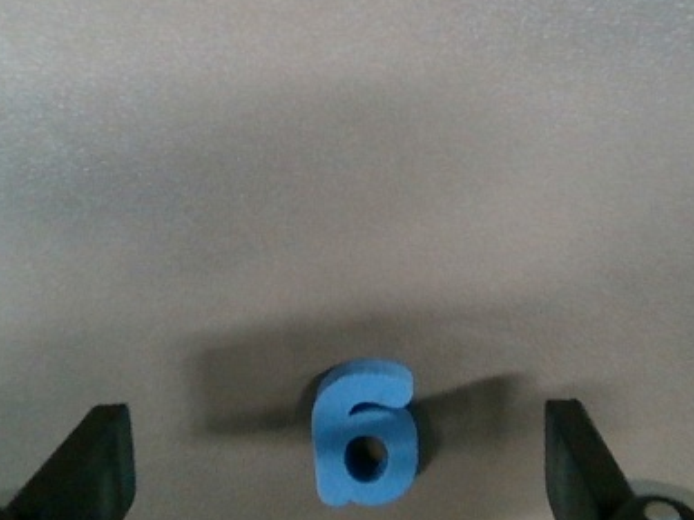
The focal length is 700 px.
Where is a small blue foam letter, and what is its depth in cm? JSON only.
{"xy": [365, 430], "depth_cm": 15.9}
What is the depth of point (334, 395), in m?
0.158
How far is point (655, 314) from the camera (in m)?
0.160
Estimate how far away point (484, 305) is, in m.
0.161
